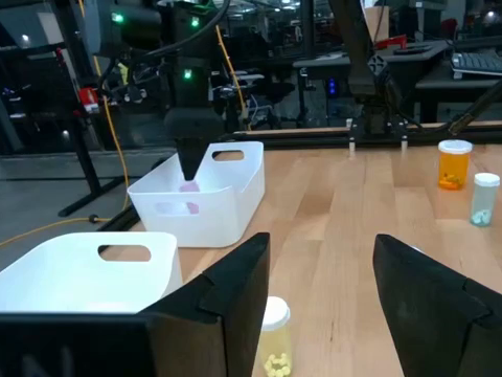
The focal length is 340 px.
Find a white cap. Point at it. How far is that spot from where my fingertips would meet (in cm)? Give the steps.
Where the fingertips would meet: pixel (325, 251), depth: about 11.0 cm
White cap: pixel (277, 312), depth: about 24.4 cm
Forward = object depth - fingertip depth = 24.4 - 11.0 = 13.4 cm
Right of the fingertips: about -2.2 cm
Down from the fingertips: about 6.8 cm
Total distance = sqrt(forward^2 + right^2 + down^2) = sqrt(13.4^2 + (-2.2)^2 + 6.8^2) = 15.2 cm
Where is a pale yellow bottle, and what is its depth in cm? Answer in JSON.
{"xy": [275, 350], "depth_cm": 25.2}
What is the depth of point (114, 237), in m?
0.325
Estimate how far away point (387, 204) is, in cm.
50.2
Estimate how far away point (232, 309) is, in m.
0.064
